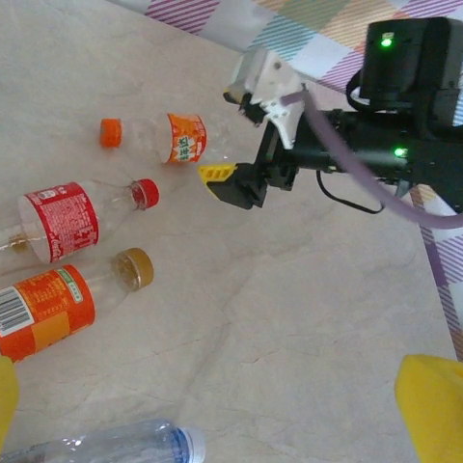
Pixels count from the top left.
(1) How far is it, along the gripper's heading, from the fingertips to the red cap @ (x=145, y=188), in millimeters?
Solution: 293 millimeters
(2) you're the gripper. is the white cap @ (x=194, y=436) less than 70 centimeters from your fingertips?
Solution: Yes
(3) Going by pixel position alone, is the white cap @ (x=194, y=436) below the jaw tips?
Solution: Yes
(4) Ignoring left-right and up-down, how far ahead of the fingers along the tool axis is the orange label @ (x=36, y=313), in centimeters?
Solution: 15.6 centimeters
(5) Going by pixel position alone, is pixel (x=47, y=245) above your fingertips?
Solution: Yes
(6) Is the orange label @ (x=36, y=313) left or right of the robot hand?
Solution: Left
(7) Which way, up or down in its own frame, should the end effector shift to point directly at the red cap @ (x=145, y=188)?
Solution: Down
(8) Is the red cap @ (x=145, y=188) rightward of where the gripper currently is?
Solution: No
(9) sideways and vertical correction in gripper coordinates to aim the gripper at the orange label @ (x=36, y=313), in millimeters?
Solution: Left 123 millimeters; down 103 millimeters
